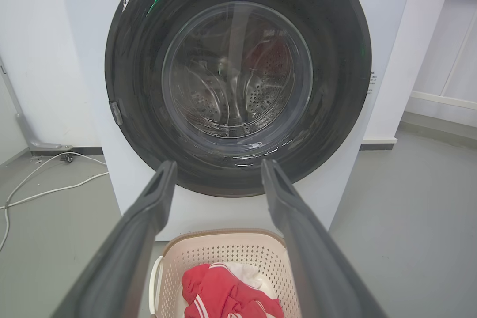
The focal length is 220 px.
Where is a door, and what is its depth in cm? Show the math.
Location: (339, 88)
Endpoints: (109, 98), (365, 98)
Apparent span = 365 - 109 = 256 px
Actual span: about 48.9 cm
Depth = focal length * actual span / apparent span = 220 * 48.9 / 256 = 42.0 cm
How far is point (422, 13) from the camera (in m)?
0.881
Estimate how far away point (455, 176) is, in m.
0.975
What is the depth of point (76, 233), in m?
0.719
